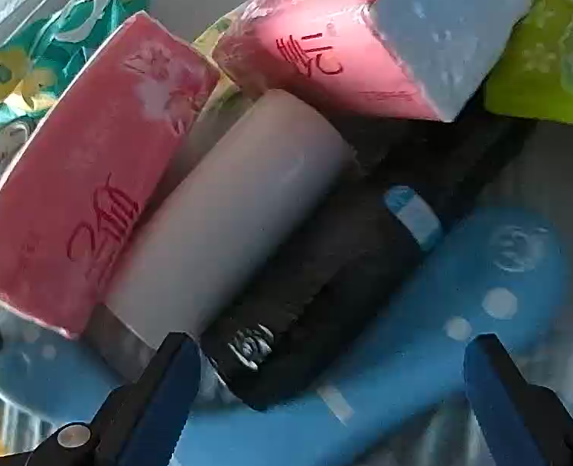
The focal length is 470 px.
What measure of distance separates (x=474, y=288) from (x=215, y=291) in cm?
8.1

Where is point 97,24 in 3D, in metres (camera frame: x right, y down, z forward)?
(-0.123, -0.130, 0.262)

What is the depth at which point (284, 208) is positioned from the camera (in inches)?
5.62

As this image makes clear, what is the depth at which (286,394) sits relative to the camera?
5.64 inches

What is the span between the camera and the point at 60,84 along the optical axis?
250 mm

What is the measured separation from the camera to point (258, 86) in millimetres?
166

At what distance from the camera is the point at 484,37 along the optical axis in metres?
0.12

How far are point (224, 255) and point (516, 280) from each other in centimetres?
9.2

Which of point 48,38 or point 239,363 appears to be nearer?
point 239,363

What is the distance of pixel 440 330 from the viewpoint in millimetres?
140

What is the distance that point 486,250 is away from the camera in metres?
0.15

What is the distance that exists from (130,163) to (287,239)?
0.177ft

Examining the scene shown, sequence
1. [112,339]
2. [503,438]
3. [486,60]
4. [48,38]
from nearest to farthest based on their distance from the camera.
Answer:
[503,438], [486,60], [112,339], [48,38]

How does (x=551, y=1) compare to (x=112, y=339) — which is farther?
(x=112, y=339)

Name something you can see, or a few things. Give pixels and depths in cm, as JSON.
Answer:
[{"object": "blue boomerang", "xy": [341, 428], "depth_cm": 13.7}, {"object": "pink tissue pack", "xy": [89, 214], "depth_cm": 12.9}, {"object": "grey roll", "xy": [234, 222], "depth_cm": 14.0}, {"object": "black cylinder", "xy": [333, 283], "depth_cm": 13.8}]

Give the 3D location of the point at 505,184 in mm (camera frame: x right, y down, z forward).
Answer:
(81, -18, 162)

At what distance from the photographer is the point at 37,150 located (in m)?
0.12

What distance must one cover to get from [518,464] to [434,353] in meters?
0.07
